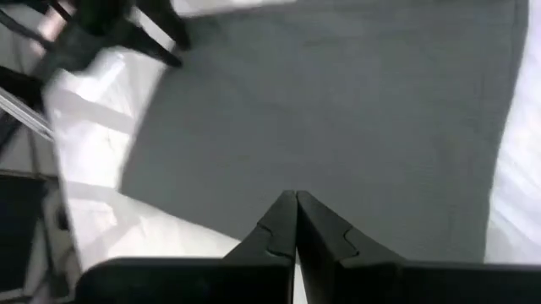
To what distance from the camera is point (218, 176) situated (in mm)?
273

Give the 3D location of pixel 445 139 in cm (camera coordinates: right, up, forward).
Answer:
(12.2, 0.9, 18.9)

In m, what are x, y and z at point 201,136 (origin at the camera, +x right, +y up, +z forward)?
(-0.074, 0.018, 0.294)

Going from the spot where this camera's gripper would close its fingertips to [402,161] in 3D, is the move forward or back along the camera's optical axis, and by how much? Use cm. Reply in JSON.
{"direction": "forward", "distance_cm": 9.0}

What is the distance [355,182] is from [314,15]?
0.164m

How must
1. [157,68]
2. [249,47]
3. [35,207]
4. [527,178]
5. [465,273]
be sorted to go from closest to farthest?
[465,273] < [527,178] < [249,47] < [157,68] < [35,207]

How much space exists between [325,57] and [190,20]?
0.653 feet

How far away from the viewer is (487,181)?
0.568ft

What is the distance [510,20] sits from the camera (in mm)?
185

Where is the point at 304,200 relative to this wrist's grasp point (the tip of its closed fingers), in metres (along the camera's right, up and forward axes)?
(0.001, 0.002, -0.016)

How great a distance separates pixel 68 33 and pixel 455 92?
13.09 inches

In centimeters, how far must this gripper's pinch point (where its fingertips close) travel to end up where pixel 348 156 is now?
12.1

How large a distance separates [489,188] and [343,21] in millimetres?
175

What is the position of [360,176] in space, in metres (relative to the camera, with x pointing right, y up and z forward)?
(0.069, -0.018, 0.210)

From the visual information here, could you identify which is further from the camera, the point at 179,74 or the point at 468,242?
the point at 179,74

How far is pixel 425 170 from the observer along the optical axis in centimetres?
19.1

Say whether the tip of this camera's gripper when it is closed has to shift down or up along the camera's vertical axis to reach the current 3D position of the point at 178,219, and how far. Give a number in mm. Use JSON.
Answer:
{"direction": "down", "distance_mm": 51}

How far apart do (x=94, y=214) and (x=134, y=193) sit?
0.261ft

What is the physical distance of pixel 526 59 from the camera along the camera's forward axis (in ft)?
0.581

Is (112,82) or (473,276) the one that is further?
(112,82)

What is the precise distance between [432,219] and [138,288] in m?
0.196

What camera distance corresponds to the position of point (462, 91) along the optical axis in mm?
190

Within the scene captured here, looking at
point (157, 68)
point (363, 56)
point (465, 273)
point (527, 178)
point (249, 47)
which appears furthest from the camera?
point (157, 68)

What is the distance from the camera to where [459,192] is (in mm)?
179

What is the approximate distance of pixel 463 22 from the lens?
19.9cm

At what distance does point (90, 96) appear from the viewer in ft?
1.398

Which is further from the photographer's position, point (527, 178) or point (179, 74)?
point (179, 74)
